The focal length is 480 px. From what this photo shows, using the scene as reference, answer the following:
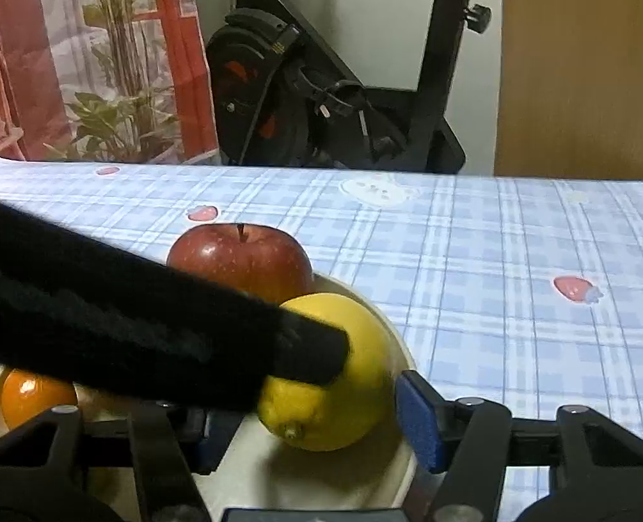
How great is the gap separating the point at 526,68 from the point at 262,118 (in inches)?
38.25

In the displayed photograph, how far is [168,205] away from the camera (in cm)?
39.2

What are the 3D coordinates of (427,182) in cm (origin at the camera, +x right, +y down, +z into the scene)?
(8.7, -6.4, 38.4)

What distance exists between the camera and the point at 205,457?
0.09 m

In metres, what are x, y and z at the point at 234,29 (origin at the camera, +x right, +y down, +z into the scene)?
(-0.234, -0.629, 1.189)

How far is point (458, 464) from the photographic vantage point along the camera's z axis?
0.233ft

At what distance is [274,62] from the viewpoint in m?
1.14

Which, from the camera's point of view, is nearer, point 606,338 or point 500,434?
point 500,434

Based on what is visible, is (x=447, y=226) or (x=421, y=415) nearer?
(x=421, y=415)

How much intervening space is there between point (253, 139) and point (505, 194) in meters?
1.09

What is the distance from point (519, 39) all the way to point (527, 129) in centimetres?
9.6

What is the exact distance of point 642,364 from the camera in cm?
20.2

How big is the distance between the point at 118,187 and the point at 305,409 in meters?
0.37

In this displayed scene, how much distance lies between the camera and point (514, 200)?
0.35 metres

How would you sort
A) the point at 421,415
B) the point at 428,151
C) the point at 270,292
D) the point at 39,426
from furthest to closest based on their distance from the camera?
the point at 428,151, the point at 270,292, the point at 421,415, the point at 39,426

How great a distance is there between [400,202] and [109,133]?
3.110 ft

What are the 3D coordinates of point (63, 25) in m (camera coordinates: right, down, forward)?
(-0.573, -0.528, 0.869)

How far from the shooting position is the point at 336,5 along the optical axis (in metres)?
1.31

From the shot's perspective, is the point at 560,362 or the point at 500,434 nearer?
the point at 500,434

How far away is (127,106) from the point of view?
42.26 inches

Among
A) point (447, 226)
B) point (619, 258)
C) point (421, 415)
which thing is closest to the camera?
point (421, 415)

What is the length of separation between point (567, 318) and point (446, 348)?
7.3cm

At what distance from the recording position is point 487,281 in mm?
273
